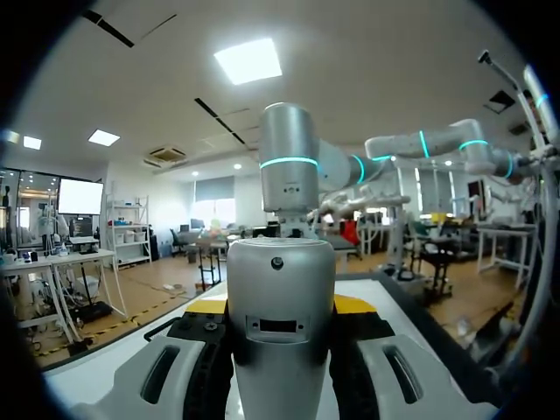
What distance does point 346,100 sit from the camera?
2.156 meters

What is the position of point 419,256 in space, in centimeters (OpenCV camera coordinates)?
(191.7, 57.3, 207.6)

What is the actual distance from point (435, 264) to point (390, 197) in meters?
1.081

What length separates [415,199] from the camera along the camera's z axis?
4.196 meters

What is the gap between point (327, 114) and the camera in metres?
2.584

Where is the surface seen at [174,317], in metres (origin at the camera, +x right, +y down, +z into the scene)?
(-0.279, 0.256, 0.359)

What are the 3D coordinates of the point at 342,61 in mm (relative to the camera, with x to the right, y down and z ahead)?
(628, -1673, 1405)

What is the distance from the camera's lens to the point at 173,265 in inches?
146.84

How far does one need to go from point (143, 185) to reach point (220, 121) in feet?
10.596

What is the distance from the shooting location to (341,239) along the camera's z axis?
2.137 m

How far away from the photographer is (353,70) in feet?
4.990

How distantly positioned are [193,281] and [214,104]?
2.830m

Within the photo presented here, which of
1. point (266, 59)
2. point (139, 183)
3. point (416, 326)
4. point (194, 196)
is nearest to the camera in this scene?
point (416, 326)

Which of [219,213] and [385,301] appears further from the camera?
[219,213]

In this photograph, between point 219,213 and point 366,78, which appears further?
point 219,213

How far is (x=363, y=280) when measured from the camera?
0.632m

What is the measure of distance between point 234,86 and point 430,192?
4956 mm

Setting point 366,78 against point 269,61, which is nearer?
point 269,61

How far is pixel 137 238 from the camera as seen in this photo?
358.8 cm

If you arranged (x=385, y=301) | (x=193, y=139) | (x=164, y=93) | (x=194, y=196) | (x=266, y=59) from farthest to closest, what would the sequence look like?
1. (x=194, y=196)
2. (x=193, y=139)
3. (x=164, y=93)
4. (x=266, y=59)
5. (x=385, y=301)

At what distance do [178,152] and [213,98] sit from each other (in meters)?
2.128

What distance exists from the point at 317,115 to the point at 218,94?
1557mm

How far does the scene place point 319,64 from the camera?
4.887 ft
